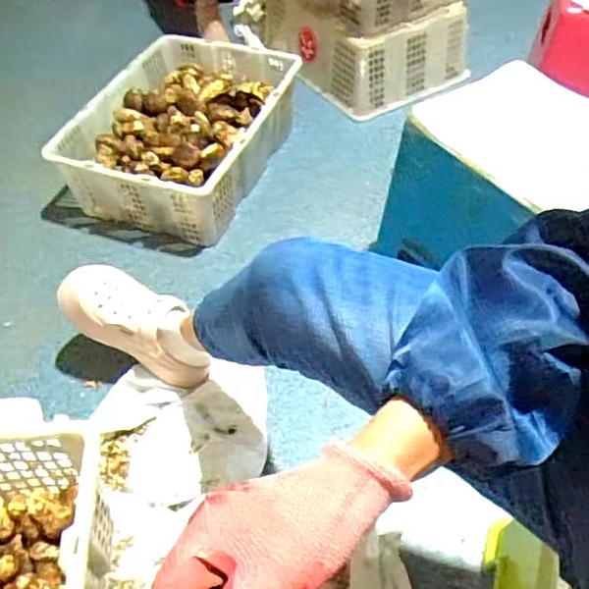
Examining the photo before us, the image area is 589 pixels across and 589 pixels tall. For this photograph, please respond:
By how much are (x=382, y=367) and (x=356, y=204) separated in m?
0.759

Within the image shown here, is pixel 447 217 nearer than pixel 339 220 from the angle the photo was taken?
Yes

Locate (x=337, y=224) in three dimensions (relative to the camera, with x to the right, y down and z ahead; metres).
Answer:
(0.082, -0.135, 1.155)

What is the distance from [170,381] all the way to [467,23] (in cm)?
116.1

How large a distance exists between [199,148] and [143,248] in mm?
217

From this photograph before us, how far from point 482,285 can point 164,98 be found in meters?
1.013

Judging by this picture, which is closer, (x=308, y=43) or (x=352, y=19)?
(x=352, y=19)

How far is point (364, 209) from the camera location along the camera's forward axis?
1.174 m

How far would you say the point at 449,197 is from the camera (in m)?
0.942

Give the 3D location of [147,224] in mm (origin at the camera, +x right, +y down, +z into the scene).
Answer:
(-276, -132, 1130)

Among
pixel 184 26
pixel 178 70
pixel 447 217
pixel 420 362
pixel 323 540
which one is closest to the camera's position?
pixel 323 540

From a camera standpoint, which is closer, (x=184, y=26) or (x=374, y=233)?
(x=374, y=233)

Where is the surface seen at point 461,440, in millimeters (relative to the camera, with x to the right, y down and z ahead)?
(90, 79, 324)

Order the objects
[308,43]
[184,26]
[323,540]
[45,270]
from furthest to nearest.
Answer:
[184,26] > [308,43] > [45,270] > [323,540]

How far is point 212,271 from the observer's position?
42.84 inches

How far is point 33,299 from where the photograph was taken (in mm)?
1043

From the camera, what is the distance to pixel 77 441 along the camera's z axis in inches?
21.29

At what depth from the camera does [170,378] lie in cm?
90.3

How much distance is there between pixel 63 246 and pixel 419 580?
2.694 ft

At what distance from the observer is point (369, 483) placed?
11.99 inches

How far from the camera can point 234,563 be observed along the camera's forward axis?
287 mm

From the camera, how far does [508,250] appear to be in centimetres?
36.1

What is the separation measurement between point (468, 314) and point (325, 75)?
3.608 feet
